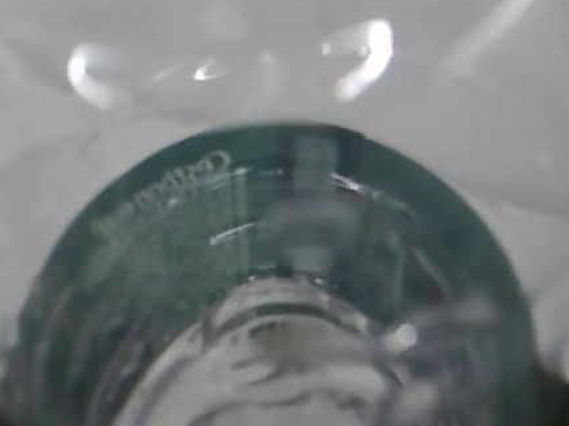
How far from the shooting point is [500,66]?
0.424m

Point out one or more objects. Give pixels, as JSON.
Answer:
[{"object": "Yibao mineral water", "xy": [277, 314]}]

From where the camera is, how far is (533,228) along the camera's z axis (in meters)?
0.466

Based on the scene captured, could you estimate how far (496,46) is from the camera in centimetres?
41.7

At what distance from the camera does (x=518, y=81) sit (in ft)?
1.403

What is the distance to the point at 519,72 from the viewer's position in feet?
1.390
